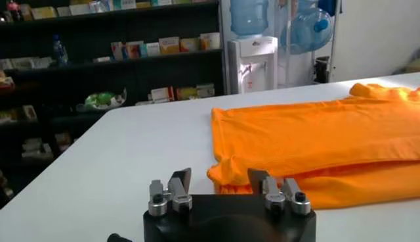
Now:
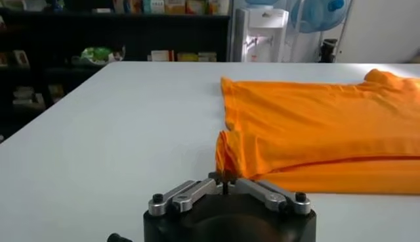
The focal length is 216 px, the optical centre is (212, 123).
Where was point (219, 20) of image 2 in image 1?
[213, 53]
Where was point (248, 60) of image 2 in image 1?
[244, 87]
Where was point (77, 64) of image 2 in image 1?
[81, 111]
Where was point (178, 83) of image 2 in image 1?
[173, 123]
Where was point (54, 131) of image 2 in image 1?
[52, 189]
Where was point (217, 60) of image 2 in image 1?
[215, 90]
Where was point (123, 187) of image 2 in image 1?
out of view
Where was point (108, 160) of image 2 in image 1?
[104, 215]
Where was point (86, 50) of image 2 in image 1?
[89, 97]
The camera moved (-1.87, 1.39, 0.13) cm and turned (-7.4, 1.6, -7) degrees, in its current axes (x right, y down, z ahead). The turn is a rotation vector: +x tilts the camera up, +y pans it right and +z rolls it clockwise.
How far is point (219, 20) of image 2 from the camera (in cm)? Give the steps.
In image 1: (213, 53)
Lens distortion: small
Corrected for the turn = (213, 53) rotated by (7.4, -1.6, 7) degrees = (218, 21)
Parallax in x = 218 - 219 = -1 px, too small to triangulate
Depth ≈ 168.5 cm
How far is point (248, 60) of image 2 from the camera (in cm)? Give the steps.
In image 1: (244, 87)
Lens distortion: small
Corrected for the turn = (244, 87) rotated by (7.4, -1.6, 7) degrees = (245, 62)
Parallax in x = 245 - 248 = -3 px, too small to triangulate
Depth ≈ 154.0 cm
